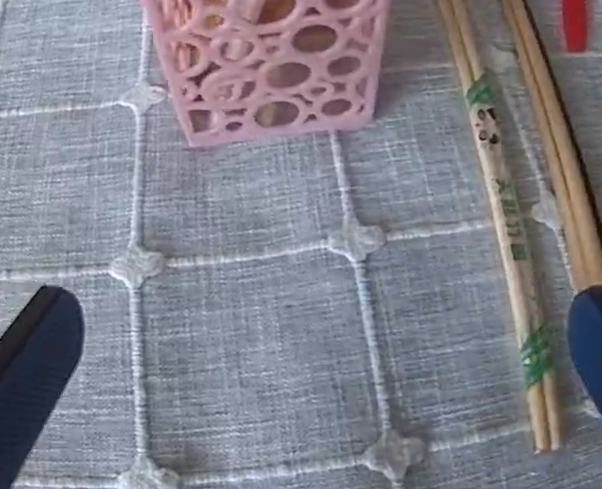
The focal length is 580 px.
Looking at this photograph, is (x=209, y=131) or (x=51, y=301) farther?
(x=209, y=131)

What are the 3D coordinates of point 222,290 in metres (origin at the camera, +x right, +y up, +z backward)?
(-0.025, -0.015, -0.181)

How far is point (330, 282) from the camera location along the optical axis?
0.594 feet

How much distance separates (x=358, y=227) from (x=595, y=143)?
0.101m

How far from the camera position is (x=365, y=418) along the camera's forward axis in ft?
0.536

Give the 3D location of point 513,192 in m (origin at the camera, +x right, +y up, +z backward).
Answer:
(0.072, 0.016, -0.188)

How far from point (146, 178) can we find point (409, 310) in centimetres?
9.9

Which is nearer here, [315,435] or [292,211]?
[315,435]

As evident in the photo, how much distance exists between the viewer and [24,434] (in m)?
0.085

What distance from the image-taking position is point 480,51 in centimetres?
21.7

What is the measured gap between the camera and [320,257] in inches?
7.26

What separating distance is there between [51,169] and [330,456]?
137 millimetres

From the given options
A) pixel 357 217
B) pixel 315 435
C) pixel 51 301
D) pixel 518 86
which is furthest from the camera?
pixel 518 86

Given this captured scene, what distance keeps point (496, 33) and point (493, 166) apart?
7.0cm

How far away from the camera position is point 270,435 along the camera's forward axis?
0.532ft

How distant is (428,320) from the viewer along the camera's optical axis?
17.6 centimetres

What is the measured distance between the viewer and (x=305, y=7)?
145 millimetres

